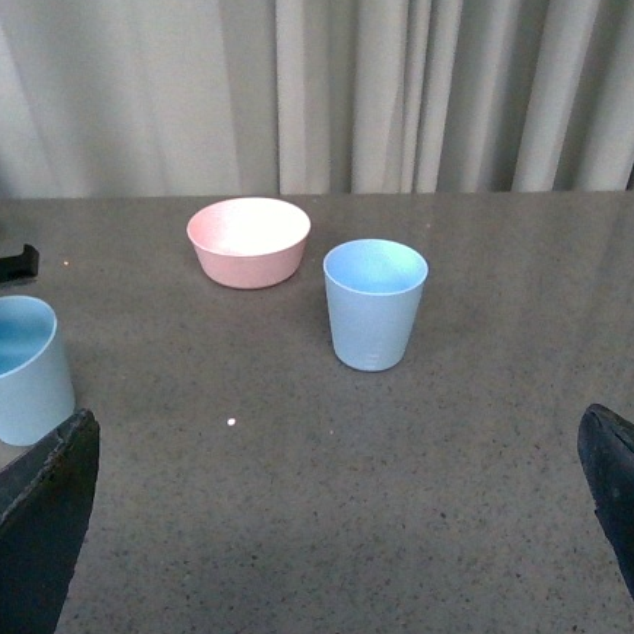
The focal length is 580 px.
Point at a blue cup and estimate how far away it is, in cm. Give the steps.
Location: (373, 277)
Edges: (376, 239), (376, 370)
Size in the image = 370 − 239 = 131 px
Actual size ≈ 10.4 cm
Distance = focal length × actual size / size in the image = 580 × 10.4 / 131 = 46.0 cm
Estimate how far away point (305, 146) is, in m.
0.70
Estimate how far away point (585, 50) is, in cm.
63.4
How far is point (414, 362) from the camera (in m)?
0.47
